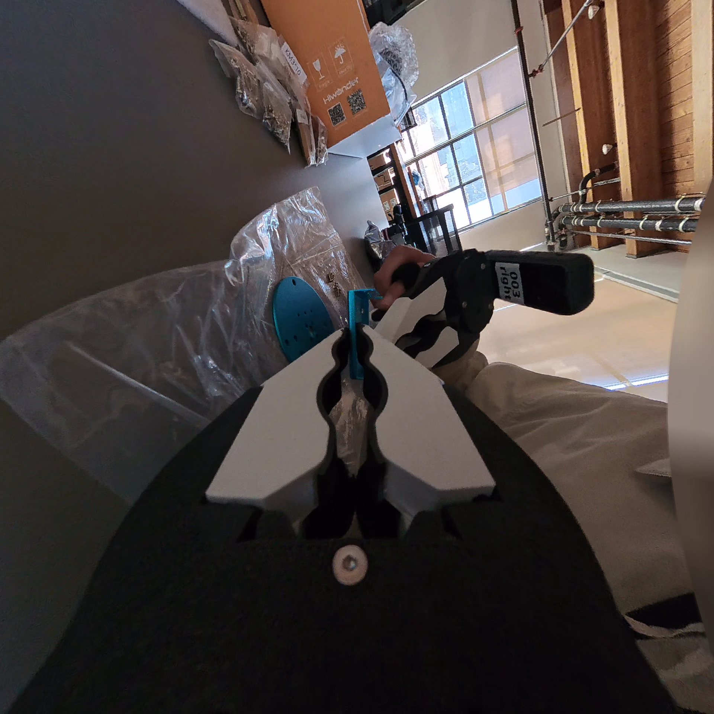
<question>How far apart, point to point, are pixel 377,148 and the orange cardboard box at 332,73? I need it in m.</question>
<answer>Looks like 0.278 m.</answer>
<question>The orange cardboard box at 332,73 or pixel 308,261: which one is farther away from the camera?</question>
<answer>The orange cardboard box at 332,73 is the more distant one.</answer>
<question>What's the camera depth reading for pixel 165,449? I need it in m.</question>
<answer>0.098 m, roughly.</answer>
<question>Estimate depth: pixel 425,235. I need it in m.</question>
<answer>About 2.249 m from the camera.</answer>
